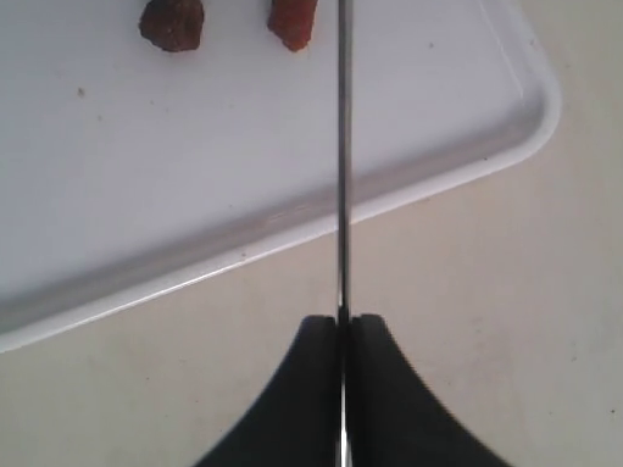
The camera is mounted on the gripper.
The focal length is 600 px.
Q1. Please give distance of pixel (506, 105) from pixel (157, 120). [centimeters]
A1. My estimate is 14.2 centimeters.

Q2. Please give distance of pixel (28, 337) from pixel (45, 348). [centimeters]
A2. My estimate is 0.8 centimeters.

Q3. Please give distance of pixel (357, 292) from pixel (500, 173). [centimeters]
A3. My estimate is 7.6 centimeters.

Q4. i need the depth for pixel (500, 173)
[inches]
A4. About 9.4 inches from the camera.

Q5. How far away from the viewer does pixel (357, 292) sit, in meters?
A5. Depth: 0.229 meters.

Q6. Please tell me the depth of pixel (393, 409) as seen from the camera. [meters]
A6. The depth is 0.084 meters.

